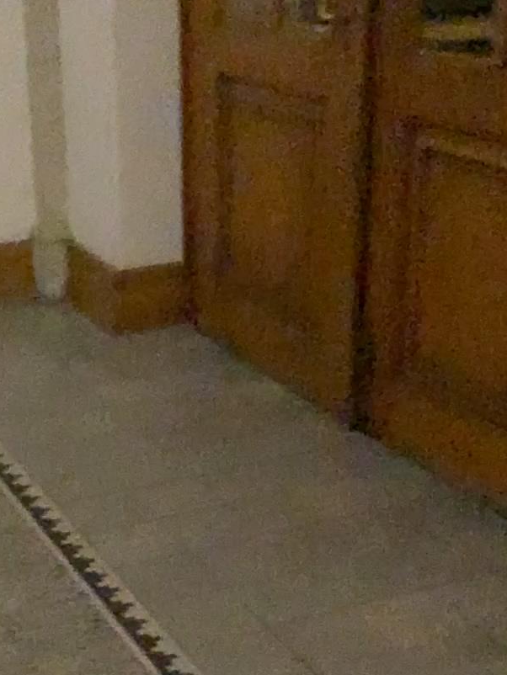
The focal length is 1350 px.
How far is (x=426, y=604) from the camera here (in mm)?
2937

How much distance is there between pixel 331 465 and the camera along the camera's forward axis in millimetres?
3666

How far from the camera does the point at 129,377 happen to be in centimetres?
435

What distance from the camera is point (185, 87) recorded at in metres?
4.58

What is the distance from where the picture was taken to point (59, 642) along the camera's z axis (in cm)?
278

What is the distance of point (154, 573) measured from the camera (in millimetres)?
3059

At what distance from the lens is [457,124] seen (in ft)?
11.0

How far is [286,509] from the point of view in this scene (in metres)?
3.39

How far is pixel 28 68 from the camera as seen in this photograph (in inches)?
194
